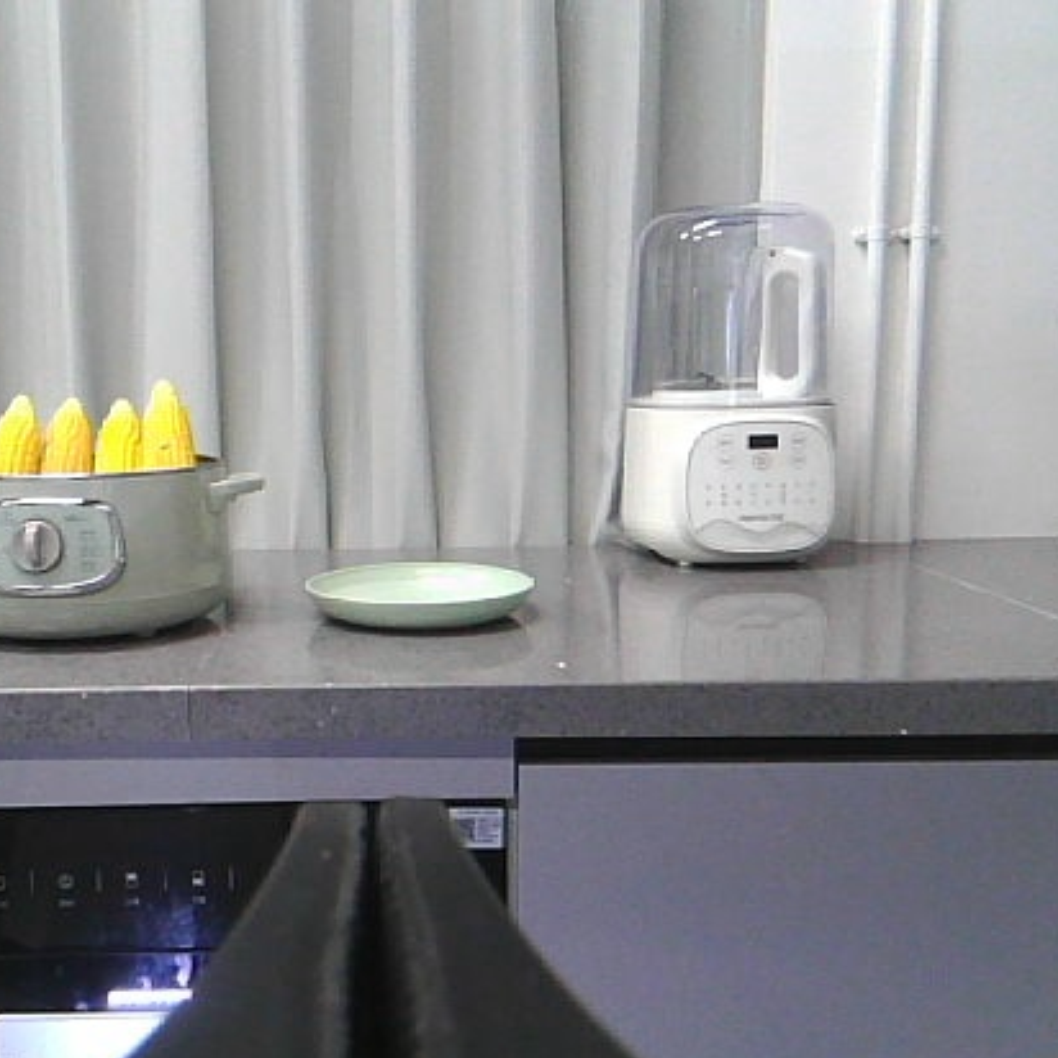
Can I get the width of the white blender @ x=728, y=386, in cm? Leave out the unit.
21.4
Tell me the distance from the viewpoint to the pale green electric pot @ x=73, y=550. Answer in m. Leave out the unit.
0.958
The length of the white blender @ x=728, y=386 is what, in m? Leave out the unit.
0.360
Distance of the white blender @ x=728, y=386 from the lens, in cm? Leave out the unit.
133.5
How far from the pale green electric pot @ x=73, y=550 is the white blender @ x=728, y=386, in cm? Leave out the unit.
72.4
